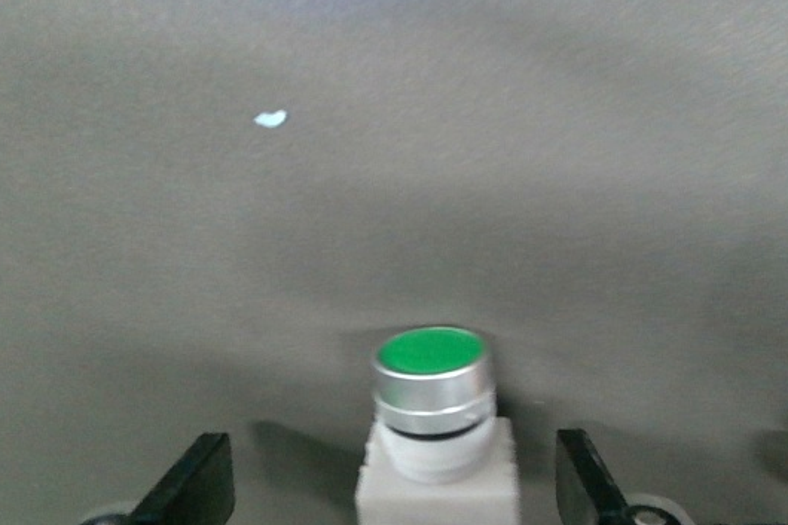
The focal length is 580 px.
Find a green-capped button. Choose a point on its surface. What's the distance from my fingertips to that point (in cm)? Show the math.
Where the fingertips would meet: at (396, 471), depth ≈ 16.4 cm
Green-capped button: at (431, 411), depth ≈ 12.0 cm
Forward = object depth − fingertip depth = 12.0 − 16.4 = -4.4 cm
Right of the fingertips ≈ 1.0 cm
Down from the fingertips ≈ -2.9 cm
Distance = √(forward² + right² + down²) = √((-4.4)² + 1.0² + (-2.9)²) = 5.4 cm
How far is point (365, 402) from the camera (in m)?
0.155
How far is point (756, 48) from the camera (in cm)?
12.3
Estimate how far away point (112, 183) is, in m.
0.139
